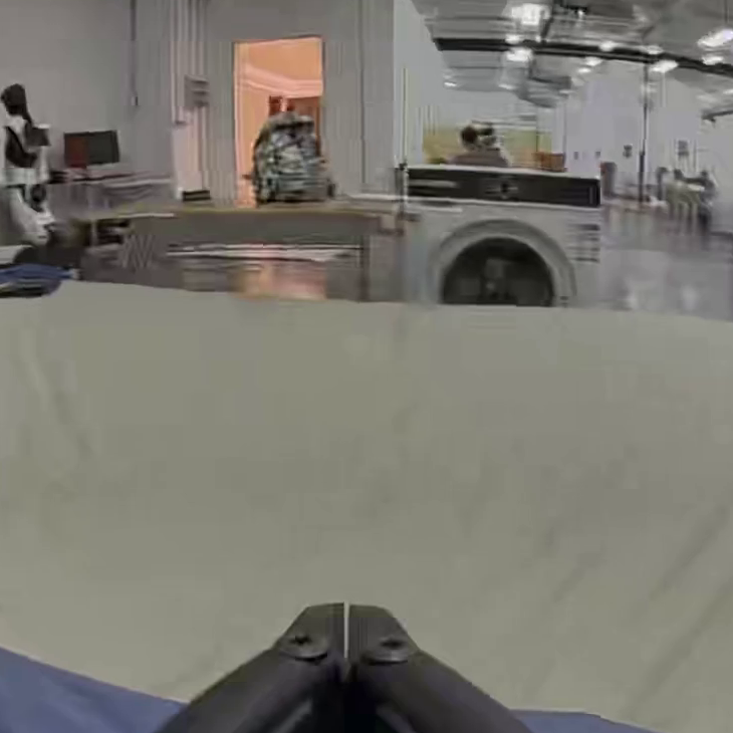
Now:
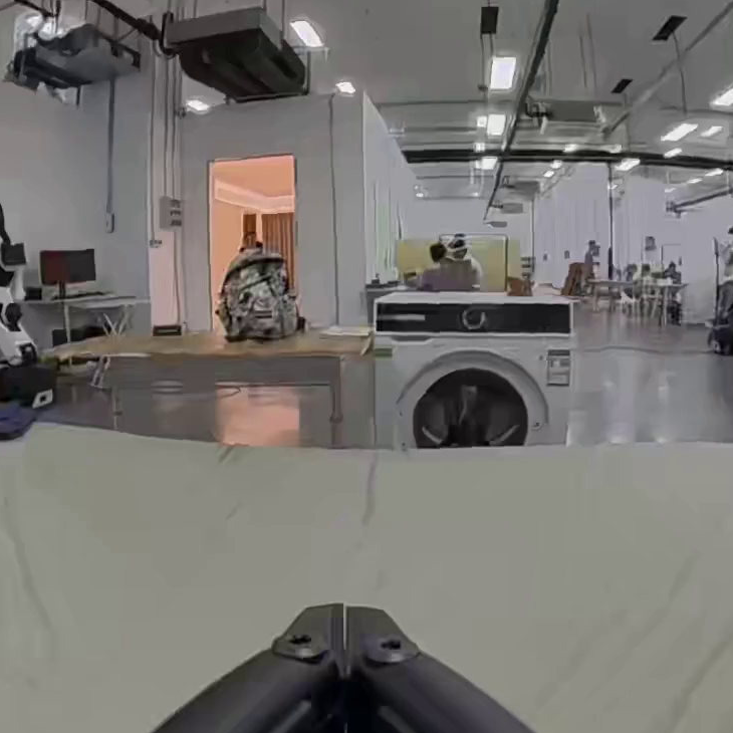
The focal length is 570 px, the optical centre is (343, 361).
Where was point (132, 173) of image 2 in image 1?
[155, 54]
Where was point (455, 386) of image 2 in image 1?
[483, 258]
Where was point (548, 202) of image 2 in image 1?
[581, 99]
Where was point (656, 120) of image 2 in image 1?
[695, 25]
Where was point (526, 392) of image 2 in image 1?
[555, 265]
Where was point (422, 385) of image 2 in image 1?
[451, 251]
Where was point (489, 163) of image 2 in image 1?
[522, 55]
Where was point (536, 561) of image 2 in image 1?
[564, 401]
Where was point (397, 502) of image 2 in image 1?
[427, 346]
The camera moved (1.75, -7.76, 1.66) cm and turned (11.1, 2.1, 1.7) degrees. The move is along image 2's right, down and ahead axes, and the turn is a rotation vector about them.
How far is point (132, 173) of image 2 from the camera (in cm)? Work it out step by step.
In image 1: (155, 54)
Lens distortion: too large to triangulate
Estimated depth ≈ 628.0 cm
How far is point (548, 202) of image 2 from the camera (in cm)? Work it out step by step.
In image 1: (581, 99)
Lens distortion: too large to triangulate
Estimated depth ≈ 791.3 cm
